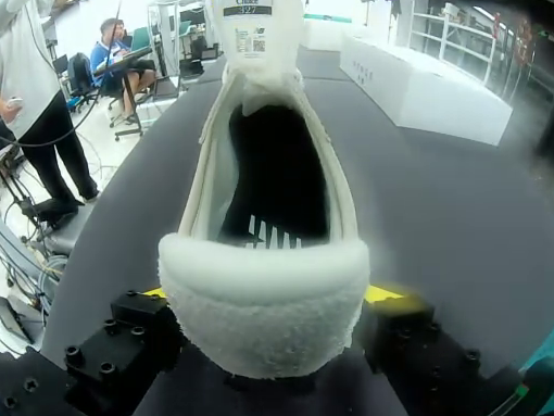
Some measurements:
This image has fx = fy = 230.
In camera coordinates, the surface at [435, 116] has a depth of 0.28 metres.
Along the camera's viewing axis, the surface at [134, 92] is 1.71 metres out.
In this photo, of the surface at [284, 389] and the surface at [114, 183], the one closer to the camera is the surface at [284, 389].
Comparing the surface at [273, 385] and the surface at [106, 228], the more distant object is the surface at [106, 228].
